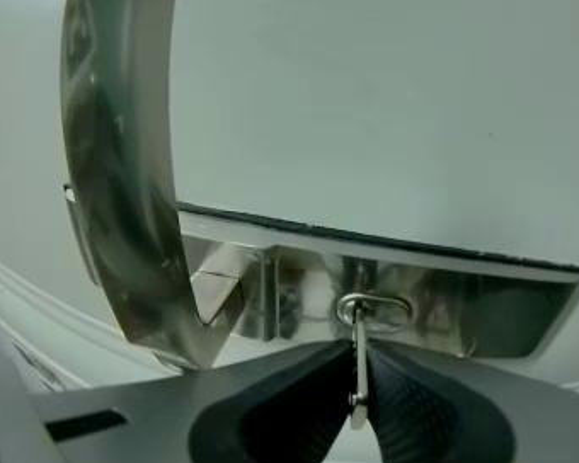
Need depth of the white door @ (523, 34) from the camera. About 58 millimetres.
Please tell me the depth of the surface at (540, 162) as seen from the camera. About 76 millimetres.
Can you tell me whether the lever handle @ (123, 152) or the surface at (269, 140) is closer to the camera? The lever handle @ (123, 152).
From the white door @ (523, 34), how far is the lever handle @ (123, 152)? About 141 millimetres.
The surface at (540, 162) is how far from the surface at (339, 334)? About 133 millimetres.
